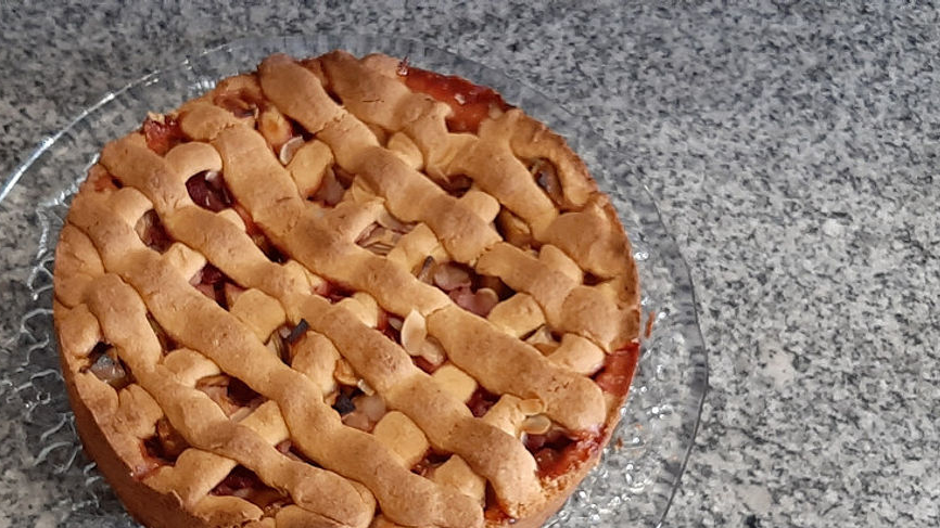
[request] How far away does the pie sit from the point where this was shot?
[reply] About 76.4 cm
